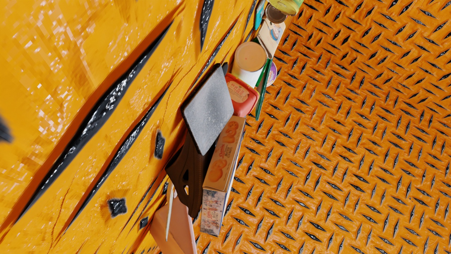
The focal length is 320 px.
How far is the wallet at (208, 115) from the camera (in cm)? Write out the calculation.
Edges: (225, 66), (201, 155)
Physical size ≈ 14.6 cm
Apparent size = √((225 - 201)² + (155 - 66)²) = 92 px
Depth = focal length · physical size / apparent size = 320 · 14.6 / 92 = 50.8 cm
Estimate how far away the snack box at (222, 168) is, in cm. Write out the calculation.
Edges: (235, 115), (204, 233)
Physical size ≈ 24.7 cm
Apparent size = √((235 - 204)² + (233 - 115)²) = 122 px
Depth = focal length · physical size / apparent size = 320 · 24.7 / 122 = 64.8 cm
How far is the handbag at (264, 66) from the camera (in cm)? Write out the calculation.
Edges: (254, 38), (258, 86)
Physical size ≈ 13.0 cm
Apparent size = √((258 - 254)² + (86 - 38)²) = 48 px
Depth = focal length · physical size / apparent size = 320 · 13.0 / 48 = 86.7 cm
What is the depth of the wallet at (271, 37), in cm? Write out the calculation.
Edges: (283, 22), (268, 58)
Physical size ≈ 9.6 cm
Apparent size = √((283 - 268)² + (58 - 22)²) = 39 px
Depth = focal length · physical size / apparent size = 320 · 9.6 / 39 = 78.8 cm
